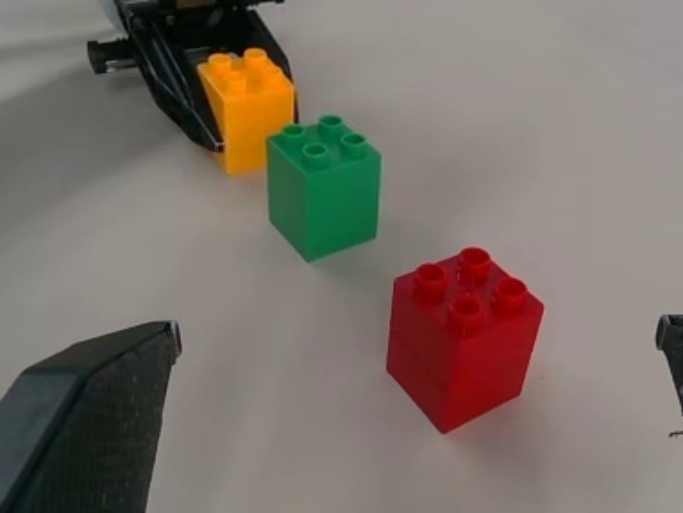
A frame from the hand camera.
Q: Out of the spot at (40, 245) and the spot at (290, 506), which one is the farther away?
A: spot at (40, 245)
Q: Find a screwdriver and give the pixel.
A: screwdriver not found
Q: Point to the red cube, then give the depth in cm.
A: (463, 335), 18.7cm
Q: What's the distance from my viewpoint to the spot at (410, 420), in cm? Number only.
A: 21.5
